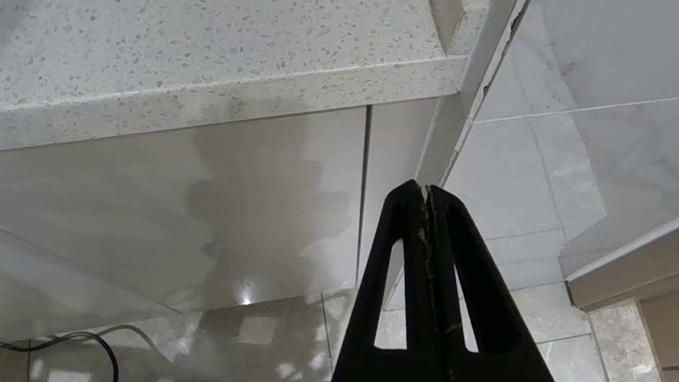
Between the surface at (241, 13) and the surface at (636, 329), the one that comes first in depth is the surface at (241, 13).
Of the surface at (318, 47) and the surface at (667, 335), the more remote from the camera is the surface at (667, 335).
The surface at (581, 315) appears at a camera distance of 108 centimetres.
